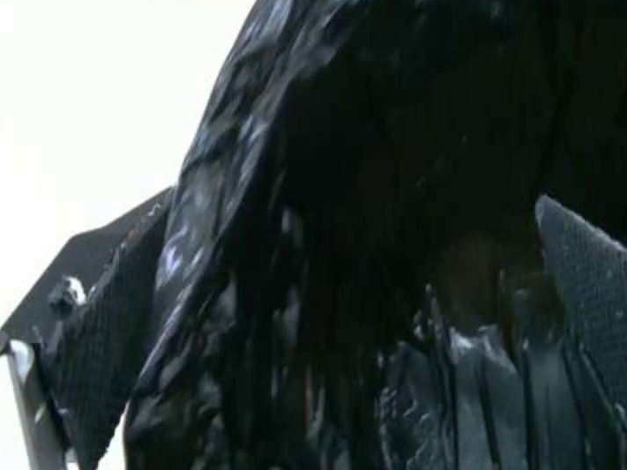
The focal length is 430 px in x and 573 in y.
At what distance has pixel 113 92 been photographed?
0.426 metres

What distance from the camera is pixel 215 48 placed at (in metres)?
0.423

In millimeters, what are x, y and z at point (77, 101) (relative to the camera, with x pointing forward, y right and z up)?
(428, -238, 101)

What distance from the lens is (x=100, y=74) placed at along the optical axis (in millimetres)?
436

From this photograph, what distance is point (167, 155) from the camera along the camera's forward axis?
1.287ft

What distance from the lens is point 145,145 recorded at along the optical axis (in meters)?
0.400

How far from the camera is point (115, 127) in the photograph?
0.412 m

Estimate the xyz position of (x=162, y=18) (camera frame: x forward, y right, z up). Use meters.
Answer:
(0.447, -0.158, 0.171)

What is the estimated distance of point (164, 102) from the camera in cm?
41.2

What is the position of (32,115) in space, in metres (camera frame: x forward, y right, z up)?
(0.432, -0.286, 0.091)

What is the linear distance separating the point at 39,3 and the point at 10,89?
9.0 cm

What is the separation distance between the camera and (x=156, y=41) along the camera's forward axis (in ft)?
1.438

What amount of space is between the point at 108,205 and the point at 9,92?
0.579 feet

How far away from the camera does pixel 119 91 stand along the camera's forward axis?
42.5 centimetres
